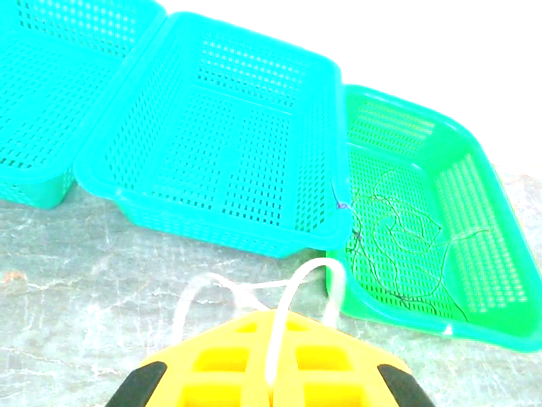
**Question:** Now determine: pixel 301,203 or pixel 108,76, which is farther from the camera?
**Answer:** pixel 108,76

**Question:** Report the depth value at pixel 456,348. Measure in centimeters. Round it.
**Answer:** approx. 41 cm

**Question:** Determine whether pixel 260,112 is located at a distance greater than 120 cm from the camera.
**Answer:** no

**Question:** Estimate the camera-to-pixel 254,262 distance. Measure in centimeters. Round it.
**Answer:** approx. 40 cm

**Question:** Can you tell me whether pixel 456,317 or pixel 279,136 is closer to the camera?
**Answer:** pixel 456,317

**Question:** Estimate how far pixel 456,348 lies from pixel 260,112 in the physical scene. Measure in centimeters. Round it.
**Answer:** approx. 44 cm

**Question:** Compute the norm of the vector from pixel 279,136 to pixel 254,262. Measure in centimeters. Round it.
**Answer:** approx. 23 cm

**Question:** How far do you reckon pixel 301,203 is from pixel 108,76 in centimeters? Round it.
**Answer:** approx. 35 cm

